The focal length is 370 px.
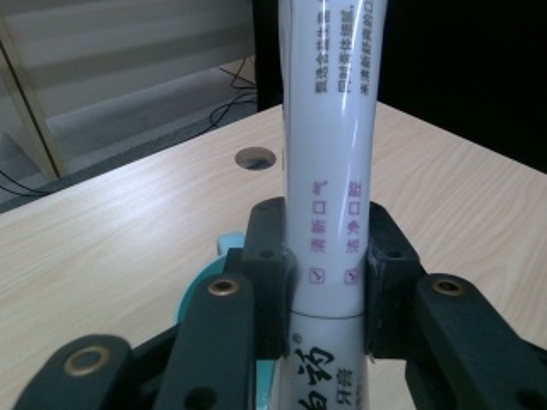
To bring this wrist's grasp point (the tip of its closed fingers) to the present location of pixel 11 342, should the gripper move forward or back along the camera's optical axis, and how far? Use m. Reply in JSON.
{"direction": "forward", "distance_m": 0.151}

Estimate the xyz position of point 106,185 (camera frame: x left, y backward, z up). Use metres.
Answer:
(0.179, -0.401, 0.021)

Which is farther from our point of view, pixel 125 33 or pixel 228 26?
pixel 228 26

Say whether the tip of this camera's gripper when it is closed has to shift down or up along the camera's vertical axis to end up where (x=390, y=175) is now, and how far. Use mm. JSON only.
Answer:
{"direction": "up", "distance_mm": 43}

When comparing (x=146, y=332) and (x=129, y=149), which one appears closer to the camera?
(x=146, y=332)

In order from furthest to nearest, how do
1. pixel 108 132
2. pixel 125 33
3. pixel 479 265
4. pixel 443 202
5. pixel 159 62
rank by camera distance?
pixel 108 132 > pixel 159 62 > pixel 125 33 > pixel 443 202 > pixel 479 265

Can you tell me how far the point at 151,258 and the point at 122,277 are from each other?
0.028 metres

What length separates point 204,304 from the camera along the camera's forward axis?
0.214 feet

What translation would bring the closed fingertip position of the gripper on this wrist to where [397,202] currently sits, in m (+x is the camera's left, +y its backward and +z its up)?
(-0.122, -0.284, 0.010)

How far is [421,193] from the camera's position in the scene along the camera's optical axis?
409 mm

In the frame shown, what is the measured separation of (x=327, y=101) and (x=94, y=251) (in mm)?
311

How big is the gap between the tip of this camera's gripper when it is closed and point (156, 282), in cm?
23.0

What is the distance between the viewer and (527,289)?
31.4 cm

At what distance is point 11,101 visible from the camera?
1.232 meters

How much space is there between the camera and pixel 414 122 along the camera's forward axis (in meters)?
0.538

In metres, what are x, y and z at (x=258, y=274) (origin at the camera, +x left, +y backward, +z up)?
(0.003, -0.076, -0.014)

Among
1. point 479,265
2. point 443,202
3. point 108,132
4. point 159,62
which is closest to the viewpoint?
point 479,265

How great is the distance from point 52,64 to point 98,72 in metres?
0.166

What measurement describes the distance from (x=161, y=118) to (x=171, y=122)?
0.067m

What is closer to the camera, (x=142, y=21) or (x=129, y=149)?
(x=142, y=21)

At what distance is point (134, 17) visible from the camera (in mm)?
1398

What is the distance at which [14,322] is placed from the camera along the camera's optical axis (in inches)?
10.86

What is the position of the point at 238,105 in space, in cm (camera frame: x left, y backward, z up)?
(19.6, -208.2, 56.0)

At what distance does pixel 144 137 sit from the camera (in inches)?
68.27

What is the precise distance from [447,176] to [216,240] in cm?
28.3

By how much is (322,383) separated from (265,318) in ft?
0.070

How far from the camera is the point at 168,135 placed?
177.1 cm
